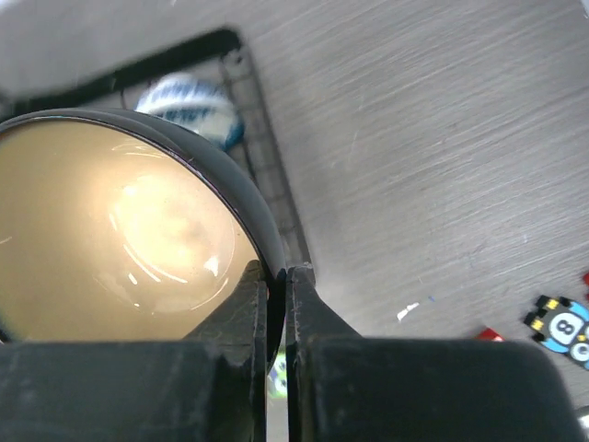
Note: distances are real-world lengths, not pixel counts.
As the crow flies, point x=203, y=297 to point x=580, y=296 is 407 millimeters.
Going straight from point x=403, y=302 to point x=162, y=333 covers 316 millimeters.
Judging by eye, point x=162, y=333 is 176 millimeters from the camera.
